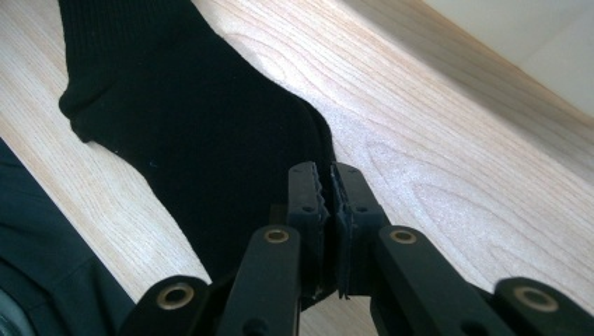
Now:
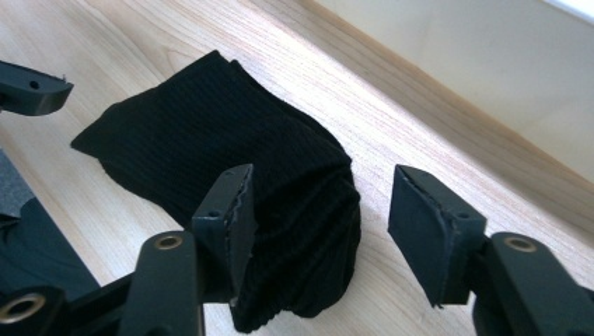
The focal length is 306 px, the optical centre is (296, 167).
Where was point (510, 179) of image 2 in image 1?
[408, 44]
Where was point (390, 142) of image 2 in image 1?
[301, 13]
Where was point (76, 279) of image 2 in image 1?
[13, 181]
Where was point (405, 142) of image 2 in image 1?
[315, 13]
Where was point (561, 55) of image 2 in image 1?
out of view
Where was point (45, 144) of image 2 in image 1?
out of view
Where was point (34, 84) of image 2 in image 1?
moved
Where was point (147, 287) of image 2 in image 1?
on the gripper
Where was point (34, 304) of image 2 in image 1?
on the gripper
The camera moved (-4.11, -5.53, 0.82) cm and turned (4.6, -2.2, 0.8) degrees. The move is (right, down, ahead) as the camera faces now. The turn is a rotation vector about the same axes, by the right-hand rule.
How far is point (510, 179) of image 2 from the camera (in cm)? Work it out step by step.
Match in image 1: (408, 44)
Lens distortion: small
Without the rotation = (408, 44) rotated by (-4.6, 2.2, -0.8) degrees = (417, 69)
Parallax in y = 69 − 179 = -110 px
Pixels from centre = 69 − 167 = -98 px
Depth = (focal length × move down − pixels from centre × move ahead) / parallax = (306 × (-5.53) − (-98) × 0.82) / (-110) = (-1692.18 − (-80.36)) / (-110) = -1611.82 / (-110) = 14.7 cm
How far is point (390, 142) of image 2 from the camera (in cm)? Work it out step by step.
Match in image 1: (301, 13)
Lens distortion: small
Without the rotation = (301, 13) rotated by (-4.6, 2.2, -0.8) degrees = (310, 42)
Parallax in y = 42 − 142 = -100 px
Pixels from centre = 42 − 167 = -125 px
Depth = (focal length × move down − pixels from centre × move ahead) / parallax = (306 × (-5.53) − (-125) × 0.82) / (-100) = (-1692.18 − (-102.5)) / (-100) = -1589.68 / (-100) = 15.9 cm
